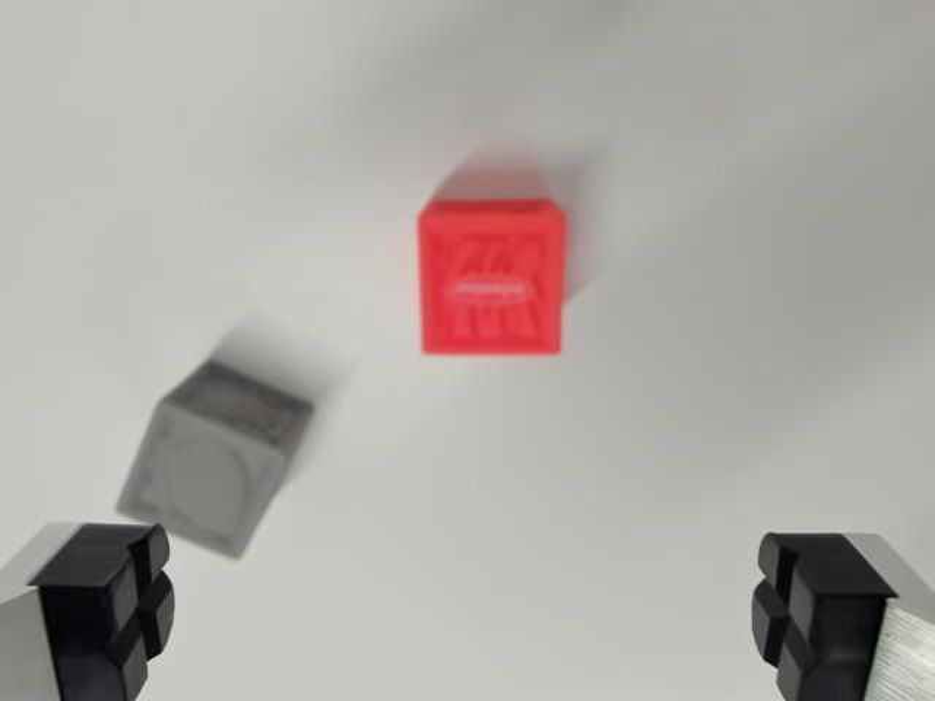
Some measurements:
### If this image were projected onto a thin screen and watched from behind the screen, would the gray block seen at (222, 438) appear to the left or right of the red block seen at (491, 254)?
right

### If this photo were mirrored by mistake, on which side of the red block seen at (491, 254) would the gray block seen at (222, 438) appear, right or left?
right

